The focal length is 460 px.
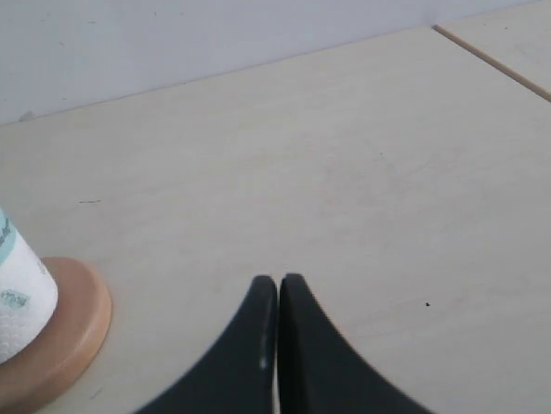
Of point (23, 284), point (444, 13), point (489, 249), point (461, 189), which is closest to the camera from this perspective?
point (23, 284)

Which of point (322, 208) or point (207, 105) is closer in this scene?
point (322, 208)

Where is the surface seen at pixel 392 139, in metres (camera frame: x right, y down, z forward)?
(0.118, -0.068, 0.457)

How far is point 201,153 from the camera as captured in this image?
19.55 inches

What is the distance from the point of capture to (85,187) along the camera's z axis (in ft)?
1.57

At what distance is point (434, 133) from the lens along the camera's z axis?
1.483 feet

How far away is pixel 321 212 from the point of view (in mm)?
389

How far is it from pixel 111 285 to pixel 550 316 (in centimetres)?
30.7

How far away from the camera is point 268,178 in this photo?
440mm

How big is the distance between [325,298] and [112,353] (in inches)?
5.83

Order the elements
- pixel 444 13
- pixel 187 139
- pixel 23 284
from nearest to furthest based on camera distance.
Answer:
pixel 23 284 → pixel 187 139 → pixel 444 13

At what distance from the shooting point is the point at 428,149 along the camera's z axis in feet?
1.42

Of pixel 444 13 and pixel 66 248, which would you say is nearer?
pixel 66 248

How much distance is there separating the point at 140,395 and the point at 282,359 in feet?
0.73

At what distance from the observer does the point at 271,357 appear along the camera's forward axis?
0.274ft

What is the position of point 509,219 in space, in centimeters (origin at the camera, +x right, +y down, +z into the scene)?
(17.7, 0.9, 34.8)

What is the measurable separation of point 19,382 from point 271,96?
0.41 metres

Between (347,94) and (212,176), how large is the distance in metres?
0.20

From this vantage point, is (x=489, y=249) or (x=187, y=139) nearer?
(x=489, y=249)

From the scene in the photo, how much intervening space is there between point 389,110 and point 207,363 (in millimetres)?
464

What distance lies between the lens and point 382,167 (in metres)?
0.42

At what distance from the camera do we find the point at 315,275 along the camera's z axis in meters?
0.34

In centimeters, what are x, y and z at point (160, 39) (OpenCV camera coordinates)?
(-15.3, -22.2, 60.3)
